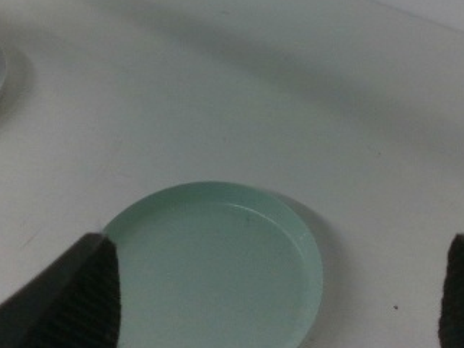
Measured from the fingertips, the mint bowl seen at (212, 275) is 0.392 metres away.
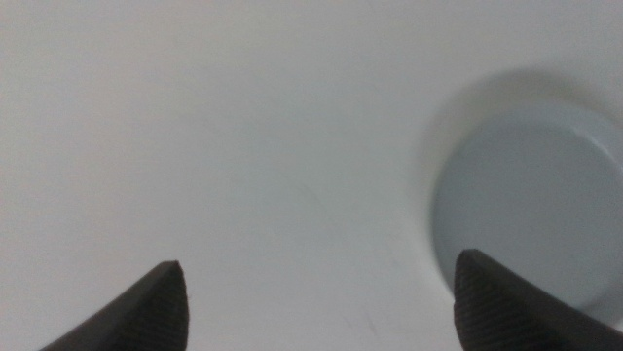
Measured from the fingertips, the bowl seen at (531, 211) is 0.288 metres away.
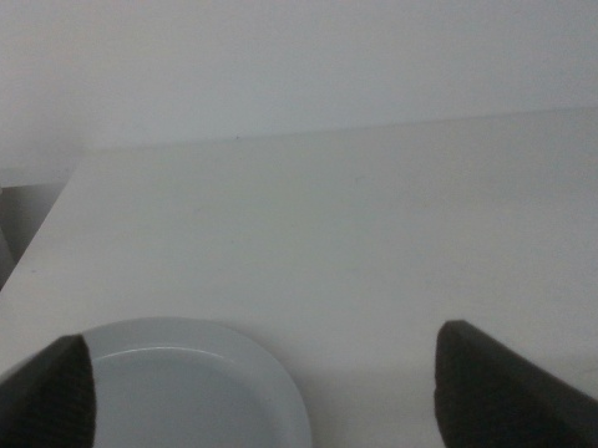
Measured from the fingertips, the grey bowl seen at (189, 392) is 0.210 metres away.
